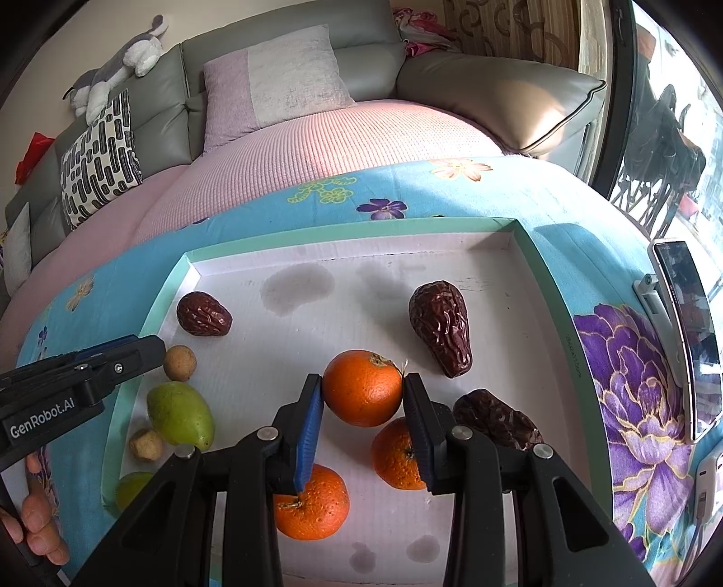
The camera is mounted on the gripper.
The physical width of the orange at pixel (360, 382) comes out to 3 centimeters.
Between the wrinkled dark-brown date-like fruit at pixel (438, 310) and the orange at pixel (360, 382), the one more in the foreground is the orange.
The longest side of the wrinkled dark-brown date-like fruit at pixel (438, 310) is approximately 5 centimeters.
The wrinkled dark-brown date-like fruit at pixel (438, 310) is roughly 3 centimeters across.
